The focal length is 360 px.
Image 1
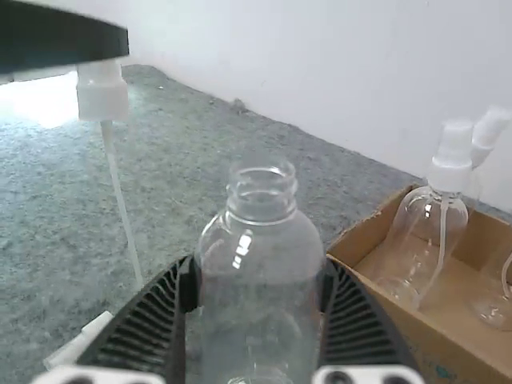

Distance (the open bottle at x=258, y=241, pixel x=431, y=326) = 14.6 cm
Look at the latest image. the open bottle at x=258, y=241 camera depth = 11.0 cm
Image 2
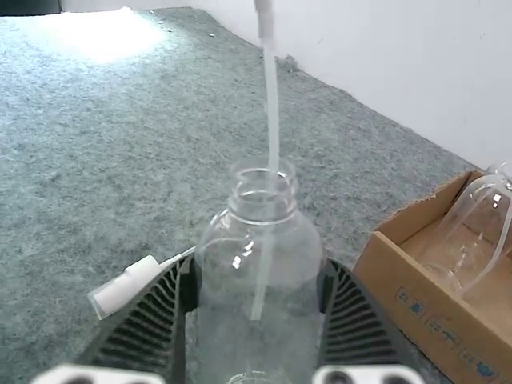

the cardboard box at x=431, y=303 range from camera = 21.3 cm
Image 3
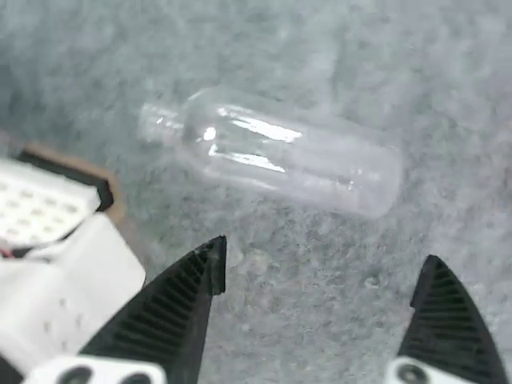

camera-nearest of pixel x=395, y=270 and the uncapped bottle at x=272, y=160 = the uncapped bottle at x=272, y=160
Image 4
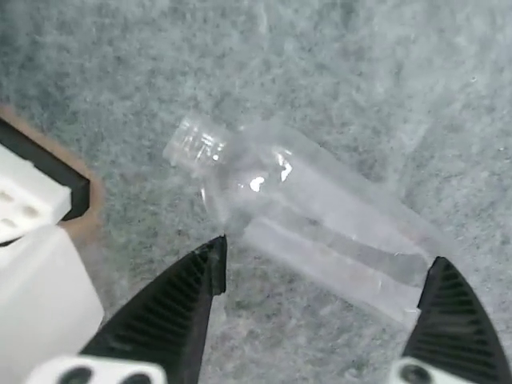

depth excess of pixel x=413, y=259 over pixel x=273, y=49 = 3.9 cm
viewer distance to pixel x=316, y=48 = 13.1 cm
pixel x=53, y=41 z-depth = 12.6 cm
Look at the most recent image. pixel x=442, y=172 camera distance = 15.3 cm
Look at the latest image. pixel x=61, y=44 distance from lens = 12.7 cm
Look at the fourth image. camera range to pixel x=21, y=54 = 12.8 cm
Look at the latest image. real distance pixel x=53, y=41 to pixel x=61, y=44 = 0.3 cm
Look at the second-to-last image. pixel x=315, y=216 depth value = 20.4 cm
